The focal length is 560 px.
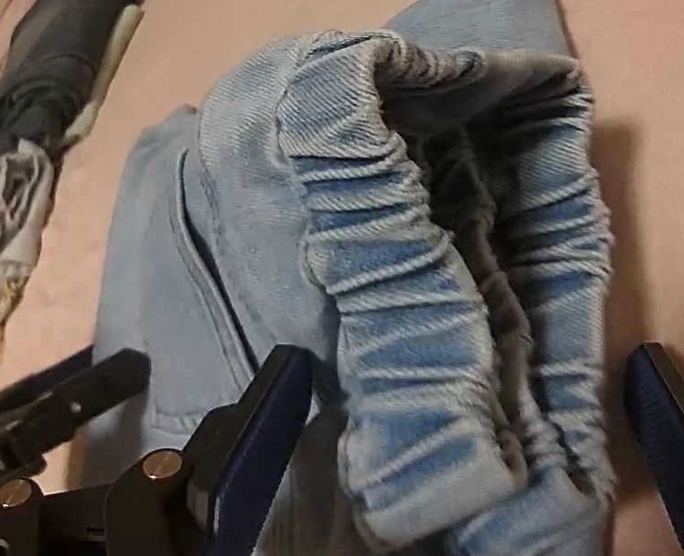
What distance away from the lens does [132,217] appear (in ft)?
0.820

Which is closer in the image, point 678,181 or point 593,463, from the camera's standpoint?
point 593,463

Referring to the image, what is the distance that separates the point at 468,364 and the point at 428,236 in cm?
2.2

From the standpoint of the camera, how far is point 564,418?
90 mm

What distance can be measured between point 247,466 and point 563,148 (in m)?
0.084

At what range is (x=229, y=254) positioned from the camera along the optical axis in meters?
0.126

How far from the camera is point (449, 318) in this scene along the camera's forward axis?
0.091 meters

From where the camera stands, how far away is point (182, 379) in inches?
7.01

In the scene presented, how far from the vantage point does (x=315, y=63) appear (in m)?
0.092

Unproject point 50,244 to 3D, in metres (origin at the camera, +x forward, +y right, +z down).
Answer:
(0.485, -0.285, -0.023)

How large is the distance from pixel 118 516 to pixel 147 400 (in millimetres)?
152

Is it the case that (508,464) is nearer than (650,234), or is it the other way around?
(508,464)

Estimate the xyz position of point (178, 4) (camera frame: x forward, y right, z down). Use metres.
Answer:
(0.476, -0.171, -0.252)

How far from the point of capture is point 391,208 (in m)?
0.091

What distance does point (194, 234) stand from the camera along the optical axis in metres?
0.149

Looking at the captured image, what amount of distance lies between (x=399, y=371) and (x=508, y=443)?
2.2 cm

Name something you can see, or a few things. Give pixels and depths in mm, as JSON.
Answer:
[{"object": "pants", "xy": [421, 276], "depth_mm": 92}]
